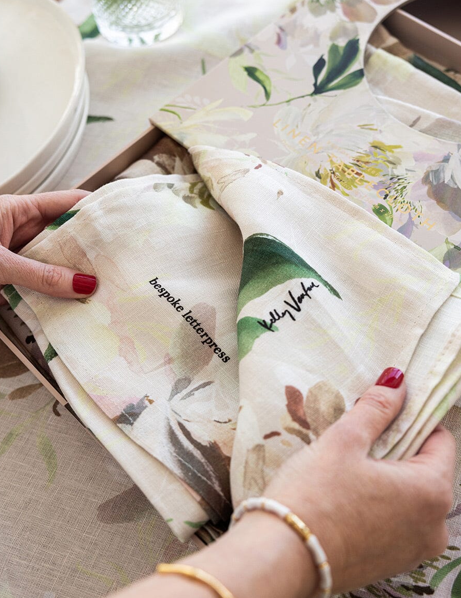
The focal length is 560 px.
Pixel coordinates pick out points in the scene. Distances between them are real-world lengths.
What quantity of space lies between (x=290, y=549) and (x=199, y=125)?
16.8 inches

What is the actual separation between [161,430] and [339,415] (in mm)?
132

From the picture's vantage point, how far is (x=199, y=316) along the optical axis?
0.47 meters

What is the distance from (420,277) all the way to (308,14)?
15.0 inches

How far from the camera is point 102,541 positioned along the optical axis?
0.47 metres

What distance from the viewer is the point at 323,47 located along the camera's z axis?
0.63 metres

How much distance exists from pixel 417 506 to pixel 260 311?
171 millimetres

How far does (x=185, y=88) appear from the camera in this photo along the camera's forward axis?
74cm

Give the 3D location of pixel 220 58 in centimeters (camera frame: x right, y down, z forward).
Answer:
(-1, -32, 76)

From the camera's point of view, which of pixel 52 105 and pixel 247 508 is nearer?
pixel 247 508

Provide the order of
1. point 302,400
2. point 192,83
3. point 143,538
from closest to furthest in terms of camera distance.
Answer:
point 302,400, point 143,538, point 192,83

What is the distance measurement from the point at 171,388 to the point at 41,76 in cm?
44

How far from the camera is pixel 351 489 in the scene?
0.35 metres

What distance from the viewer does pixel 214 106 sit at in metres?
0.60

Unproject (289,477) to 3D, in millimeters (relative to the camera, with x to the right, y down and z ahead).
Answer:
(37, 114, 358)

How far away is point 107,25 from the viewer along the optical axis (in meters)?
0.76

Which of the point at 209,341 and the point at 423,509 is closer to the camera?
the point at 423,509

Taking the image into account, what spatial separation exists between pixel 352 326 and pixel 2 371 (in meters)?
0.36

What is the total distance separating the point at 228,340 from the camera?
459 millimetres

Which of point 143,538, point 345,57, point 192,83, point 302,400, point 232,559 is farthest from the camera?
point 192,83

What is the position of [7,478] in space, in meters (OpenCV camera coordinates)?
(-0.20, 0.16, 0.50)

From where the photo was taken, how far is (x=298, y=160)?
552mm

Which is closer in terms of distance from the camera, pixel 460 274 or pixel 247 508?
pixel 247 508
